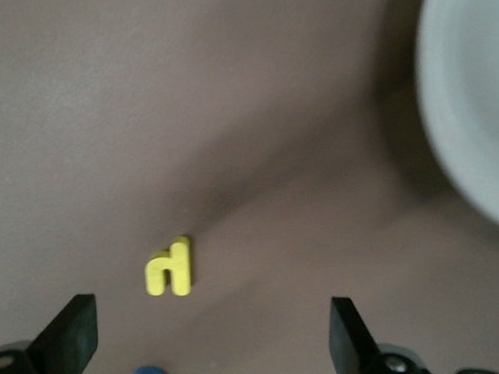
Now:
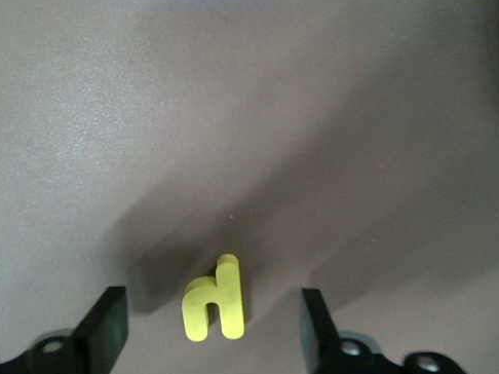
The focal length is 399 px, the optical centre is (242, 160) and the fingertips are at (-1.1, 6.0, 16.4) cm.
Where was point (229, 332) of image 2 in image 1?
[179, 290]
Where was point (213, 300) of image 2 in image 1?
[169, 267]
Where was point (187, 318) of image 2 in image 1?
[149, 278]
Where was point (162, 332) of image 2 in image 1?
[131, 287]
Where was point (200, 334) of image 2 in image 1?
[158, 290]
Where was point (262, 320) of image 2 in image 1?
[203, 283]
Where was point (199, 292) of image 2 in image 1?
[159, 261]
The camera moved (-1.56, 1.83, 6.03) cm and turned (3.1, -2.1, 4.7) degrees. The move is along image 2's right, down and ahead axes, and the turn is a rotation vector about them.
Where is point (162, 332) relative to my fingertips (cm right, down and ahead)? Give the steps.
In image 1: (131, 287)
Lens distortion: small
With the camera's turn undone = (131, 287) rotated by (-3.1, 2.1, -4.7) degrees = (156, 318)
Shift in y = 318 − 332 = -14 px
Pixels from centre = 318 − 160 = 158 px
Depth = (focal length × move down − pixels from centre × move ahead) ÷ shift = (399 × 1.83 − 158 × 6.03) ÷ (-14) = (730.17 − 952.74) ÷ (-14) = -222.57 ÷ (-14) = 15.9 cm
Right of the camera = (x − centre x) × depth ÷ focal length = (162 − 242) × 15.9 ÷ 399 = -3.2 cm
Down from the camera = (y − centre y) × depth ÷ focal length = (332 − 160) × 15.9 ÷ 399 = 6.9 cm
Offset = (right, down, depth) − fingertips = (-3.2, 6.9, 15.9) − (-1.1, 6.0, 16.4) = (-2.1, 0.9, -0.5) cm
Would closing now pinch that exact spot? maybe
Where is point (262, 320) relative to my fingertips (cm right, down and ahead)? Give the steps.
In image 1: (203, 283)
Lens distortion: small
With the camera's turn undone = (203, 283) rotated by (-3.1, 2.1, -4.7) degrees = (228, 309)
Shift in x = 228 − 262 = -34 px
Pixels from centre = 228 − 242 = -14 px
Depth = (focal length × move right − pixels from centre × move ahead) ÷ shift = (399 × (-1.56) − (-14) × 6.03) ÷ (-34) = (-622.44 − (-84.42)) ÷ (-34) = -538.02 ÷ (-34) = 15.8 cm
Right of the camera = (x − centre x) × depth ÷ focal length = (262 − 242) × 15.8 ÷ 399 = 0.8 cm
Down from the camera = (y − centre y) × depth ÷ focal length = (320 − 160) × 15.8 ÷ 399 = 6.3 cm
Offset = (right, down, depth) − fingertips = (0.8, 6.3, 15.8) − (-1.1, 6.0, 16.4) = (1.9, 0.3, -0.6) cm
Would closing now pinch that exact spot? yes
